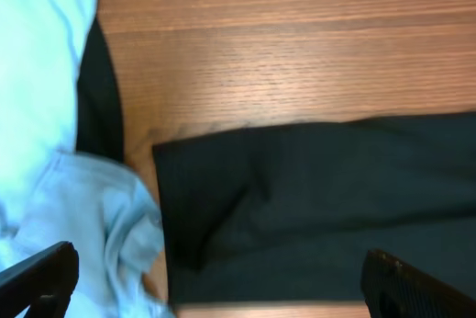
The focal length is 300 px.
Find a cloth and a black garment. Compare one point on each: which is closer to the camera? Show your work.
Cloth: pixel (22, 195), depth ~ 26.2 cm
Black garment: pixel (289, 197), depth ~ 30.4 cm
Comparison: 26.2 < 30.4
Closer to the camera: cloth
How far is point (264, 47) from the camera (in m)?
0.286
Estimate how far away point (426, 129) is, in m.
0.302
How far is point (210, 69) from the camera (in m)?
0.286
